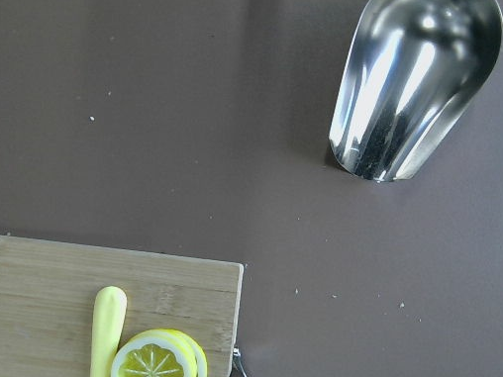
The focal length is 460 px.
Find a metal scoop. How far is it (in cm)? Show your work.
Position in the image: (424, 49)
Edges: (346, 61), (471, 97)
Apparent span = √((471 − 346)² + (97 − 61)²) = 130 px
Actual span ≈ 8.9 cm
Distance from the camera = focal length × actual span / apparent span = 460 × 8.9 / 130 = 31.5 cm
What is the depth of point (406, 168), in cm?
32.7
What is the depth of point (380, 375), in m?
0.345
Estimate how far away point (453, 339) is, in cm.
34.4
